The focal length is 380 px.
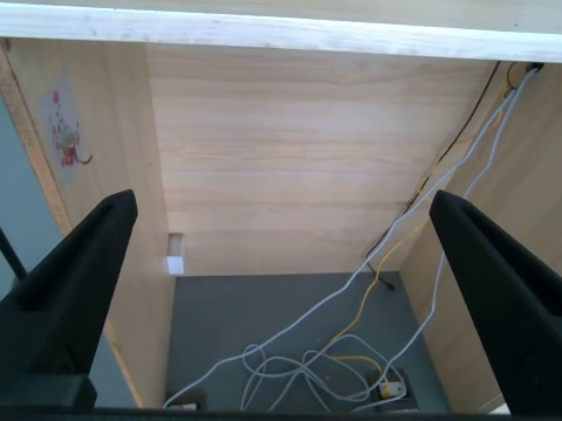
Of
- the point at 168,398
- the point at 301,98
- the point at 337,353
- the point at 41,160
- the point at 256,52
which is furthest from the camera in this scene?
the point at 337,353

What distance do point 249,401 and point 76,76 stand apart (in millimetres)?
894

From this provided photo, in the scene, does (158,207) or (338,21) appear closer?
(338,21)

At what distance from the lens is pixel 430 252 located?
1.135 m

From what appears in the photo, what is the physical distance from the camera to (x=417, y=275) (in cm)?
119.8

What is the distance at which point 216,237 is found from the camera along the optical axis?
1077 mm

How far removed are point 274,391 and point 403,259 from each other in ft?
1.850

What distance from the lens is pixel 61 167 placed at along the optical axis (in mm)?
308

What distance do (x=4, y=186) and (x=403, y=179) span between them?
1.216 m

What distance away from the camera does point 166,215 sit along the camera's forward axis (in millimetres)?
990

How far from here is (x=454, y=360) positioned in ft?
3.427

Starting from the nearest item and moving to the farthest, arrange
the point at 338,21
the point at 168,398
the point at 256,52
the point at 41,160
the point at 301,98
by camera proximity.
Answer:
1. the point at 338,21
2. the point at 41,160
3. the point at 256,52
4. the point at 301,98
5. the point at 168,398

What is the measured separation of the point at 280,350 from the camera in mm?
1081

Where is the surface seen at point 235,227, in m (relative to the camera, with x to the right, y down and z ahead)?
(-0.122, 0.049, 1.058)

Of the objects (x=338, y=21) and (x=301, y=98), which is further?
(x=301, y=98)

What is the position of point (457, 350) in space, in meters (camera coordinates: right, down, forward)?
(0.450, 0.360, 1.033)

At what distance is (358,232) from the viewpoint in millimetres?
1151

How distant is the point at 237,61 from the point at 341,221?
0.539m

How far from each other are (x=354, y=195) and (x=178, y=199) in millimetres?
449

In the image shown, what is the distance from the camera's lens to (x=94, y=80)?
39.5 cm

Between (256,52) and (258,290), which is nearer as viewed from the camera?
(256,52)

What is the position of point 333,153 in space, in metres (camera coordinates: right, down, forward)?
(0.120, -0.130, 0.933)

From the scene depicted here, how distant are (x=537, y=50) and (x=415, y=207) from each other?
865 mm
